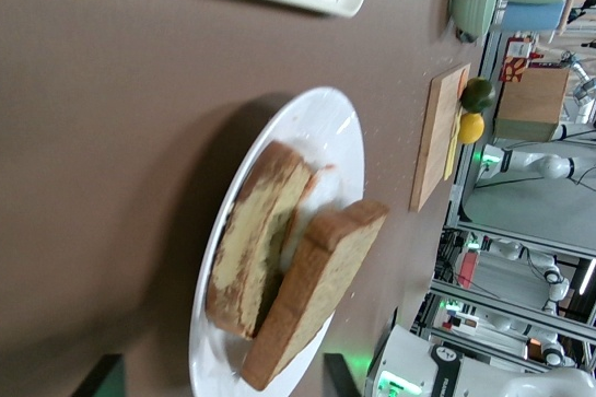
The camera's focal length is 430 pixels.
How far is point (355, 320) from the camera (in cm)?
60.8
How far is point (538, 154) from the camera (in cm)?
247.8
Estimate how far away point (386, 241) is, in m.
0.669
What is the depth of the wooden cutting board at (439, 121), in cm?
78.8
